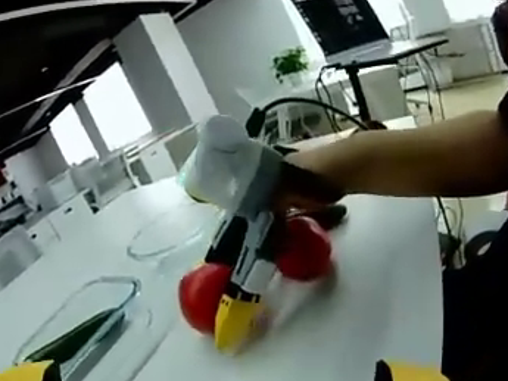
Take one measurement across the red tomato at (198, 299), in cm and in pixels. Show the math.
Physical size ≈ 6.2 cm
Edge pixels: (191, 324), (209, 263)
Apparent size = √((209 − 191)² + (324 − 263)²) = 64 px
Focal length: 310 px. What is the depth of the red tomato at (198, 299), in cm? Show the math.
Distance = focal length × physical size ÷ apparent size = 310 × 6.2 ÷ 64 = 30.0 cm
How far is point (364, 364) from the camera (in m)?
0.202
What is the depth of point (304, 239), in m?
0.317
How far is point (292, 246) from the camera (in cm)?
31.8
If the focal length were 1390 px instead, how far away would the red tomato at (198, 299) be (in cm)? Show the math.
Distance = focal length × physical size ÷ apparent size = 1390 × 6.2 ÷ 64 = 134.7 cm
